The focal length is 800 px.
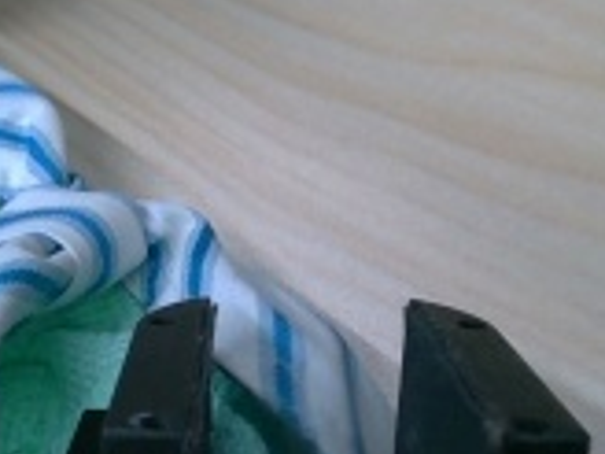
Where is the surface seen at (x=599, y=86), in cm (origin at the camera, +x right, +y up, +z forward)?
(5.6, 2.6, 16.3)

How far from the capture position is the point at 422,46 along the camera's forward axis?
0.176 metres

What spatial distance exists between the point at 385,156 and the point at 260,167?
25mm

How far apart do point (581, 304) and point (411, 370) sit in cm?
5.4

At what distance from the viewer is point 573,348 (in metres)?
0.132

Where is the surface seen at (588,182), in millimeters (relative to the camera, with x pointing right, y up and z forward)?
(51, 7, 150)

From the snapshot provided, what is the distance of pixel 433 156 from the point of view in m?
0.159

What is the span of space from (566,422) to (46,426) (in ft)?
0.258

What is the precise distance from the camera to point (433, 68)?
172mm

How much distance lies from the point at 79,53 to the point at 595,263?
0.124 metres

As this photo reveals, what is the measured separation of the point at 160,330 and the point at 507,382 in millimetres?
37

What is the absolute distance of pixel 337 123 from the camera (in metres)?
0.167

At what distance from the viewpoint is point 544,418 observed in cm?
7.2

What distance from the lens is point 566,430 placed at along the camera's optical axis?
7.1 cm

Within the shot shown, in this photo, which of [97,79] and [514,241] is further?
[97,79]

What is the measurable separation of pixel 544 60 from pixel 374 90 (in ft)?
0.110

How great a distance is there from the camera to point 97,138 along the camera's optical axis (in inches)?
6.88

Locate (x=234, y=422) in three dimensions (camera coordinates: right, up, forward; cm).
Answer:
(-0.8, -2.3, 9.1)

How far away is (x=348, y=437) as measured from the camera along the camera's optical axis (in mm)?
90

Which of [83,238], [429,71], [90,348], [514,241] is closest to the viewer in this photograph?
[83,238]

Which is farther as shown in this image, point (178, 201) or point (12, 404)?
point (178, 201)

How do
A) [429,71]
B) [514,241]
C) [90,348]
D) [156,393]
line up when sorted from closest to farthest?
[156,393] < [90,348] < [514,241] < [429,71]
